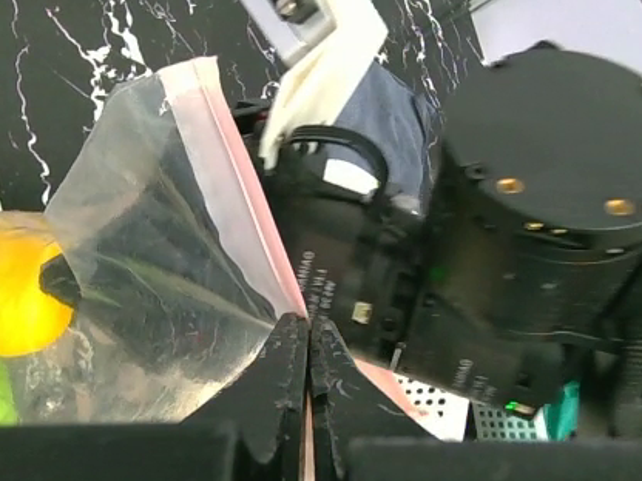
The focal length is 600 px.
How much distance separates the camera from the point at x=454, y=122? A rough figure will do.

~13 cm

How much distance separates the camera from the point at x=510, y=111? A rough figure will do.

~14 cm

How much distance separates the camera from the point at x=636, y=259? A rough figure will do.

~13 cm

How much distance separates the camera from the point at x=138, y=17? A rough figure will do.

~51 cm

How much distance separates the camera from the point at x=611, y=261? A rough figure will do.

~13 cm

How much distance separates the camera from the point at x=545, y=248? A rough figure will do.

~13 cm

